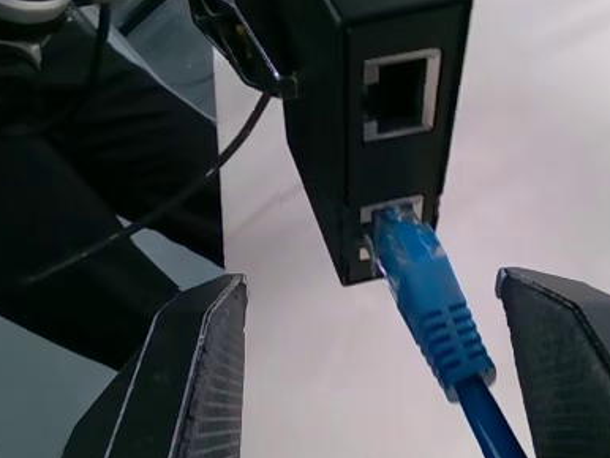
Q1. Determine whether the spot at pixel <264, 188> or the spot at pixel <313, 86> is closer to the camera. Reply in plain English.
A1. The nearer one is the spot at pixel <313, 86>.

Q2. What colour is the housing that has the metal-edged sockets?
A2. The housing is black.

Q3. Please determine how far apart the box located at <370, 73> and the spot at pixel <275, 218> are. Roughly is fine. Reply in plain English.
A3. About 9 inches apart.

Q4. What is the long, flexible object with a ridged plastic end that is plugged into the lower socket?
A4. It is an Ethernet cable.

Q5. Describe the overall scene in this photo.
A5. A black device with two metal-edged ports is seen close up against a pale surface, with a blue network cable plugged into the lower port and the upper port empty. Two dark gripper fingers reach in from the lower left and right. Dark shapes and a thin black cable appear on the left.

